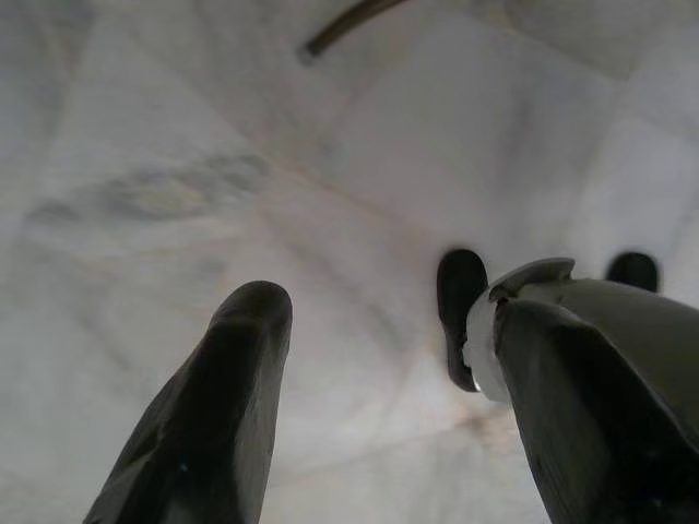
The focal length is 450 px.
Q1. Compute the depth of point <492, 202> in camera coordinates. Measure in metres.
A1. 0.622 metres.

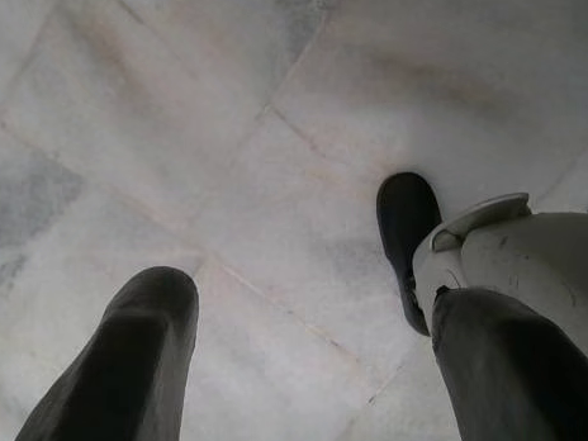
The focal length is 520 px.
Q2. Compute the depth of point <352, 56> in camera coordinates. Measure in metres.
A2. 0.603 metres.

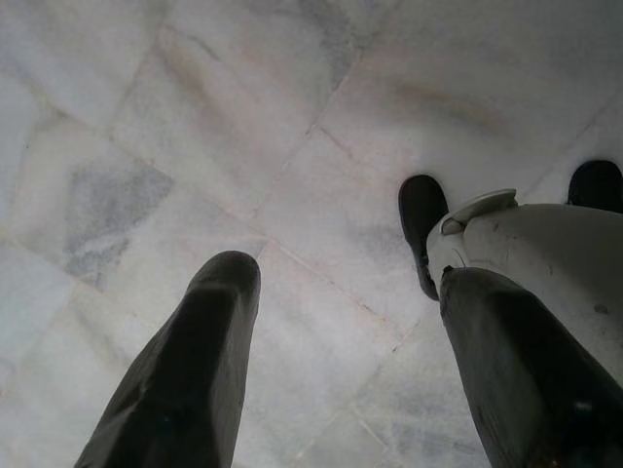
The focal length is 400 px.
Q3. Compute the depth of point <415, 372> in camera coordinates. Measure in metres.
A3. 0.659 metres.

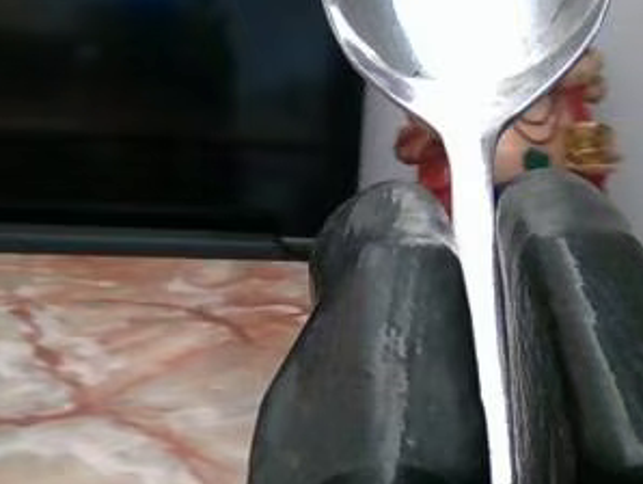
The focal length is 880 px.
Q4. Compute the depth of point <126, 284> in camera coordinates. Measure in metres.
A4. 0.795 metres.

